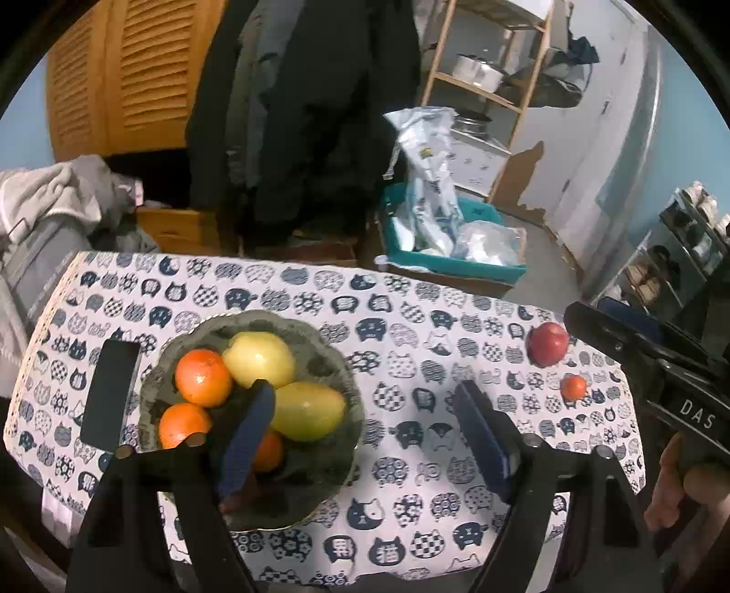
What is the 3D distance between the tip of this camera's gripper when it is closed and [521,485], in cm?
8.9

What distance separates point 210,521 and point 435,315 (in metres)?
0.396

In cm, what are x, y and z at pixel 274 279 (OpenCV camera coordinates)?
(-12.6, -4.1, 38.7)

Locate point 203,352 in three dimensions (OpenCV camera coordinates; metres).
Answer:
(-0.172, 0.048, 0.264)

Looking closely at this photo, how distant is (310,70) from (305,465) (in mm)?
582

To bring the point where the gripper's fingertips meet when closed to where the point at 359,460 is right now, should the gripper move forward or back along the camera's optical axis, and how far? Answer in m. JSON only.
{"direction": "forward", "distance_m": 0.120}

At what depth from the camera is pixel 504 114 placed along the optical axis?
31.01 inches

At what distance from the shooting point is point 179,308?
1.108ft

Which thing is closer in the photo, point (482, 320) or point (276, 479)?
point (276, 479)

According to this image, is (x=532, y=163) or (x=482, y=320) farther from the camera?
(x=532, y=163)

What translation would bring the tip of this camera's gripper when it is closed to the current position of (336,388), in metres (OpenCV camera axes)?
(-0.029, 0.052, 0.162)

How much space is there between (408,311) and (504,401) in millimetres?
199

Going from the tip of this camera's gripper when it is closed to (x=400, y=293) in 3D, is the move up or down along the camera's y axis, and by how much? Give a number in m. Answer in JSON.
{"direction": "up", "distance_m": 0.056}

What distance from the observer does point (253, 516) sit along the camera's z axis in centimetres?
18.6

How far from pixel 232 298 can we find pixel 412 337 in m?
0.254

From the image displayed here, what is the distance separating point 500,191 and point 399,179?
1272 mm

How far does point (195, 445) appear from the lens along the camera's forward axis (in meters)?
0.068

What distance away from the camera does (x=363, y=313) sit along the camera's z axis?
1.225 feet

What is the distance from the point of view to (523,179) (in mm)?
1433

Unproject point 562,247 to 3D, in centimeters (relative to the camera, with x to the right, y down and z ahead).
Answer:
(135.4, -40.7, 152.1)

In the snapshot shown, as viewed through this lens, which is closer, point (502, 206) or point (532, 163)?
point (532, 163)

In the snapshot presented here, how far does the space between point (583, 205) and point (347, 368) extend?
1.926 m

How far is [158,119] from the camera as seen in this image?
43.2 centimetres

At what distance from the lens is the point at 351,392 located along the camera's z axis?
271 mm

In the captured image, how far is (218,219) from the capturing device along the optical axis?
696mm

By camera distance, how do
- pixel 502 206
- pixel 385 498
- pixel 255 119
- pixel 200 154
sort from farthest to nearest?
pixel 502 206
pixel 200 154
pixel 255 119
pixel 385 498

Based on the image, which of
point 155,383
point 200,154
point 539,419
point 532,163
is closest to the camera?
point 155,383
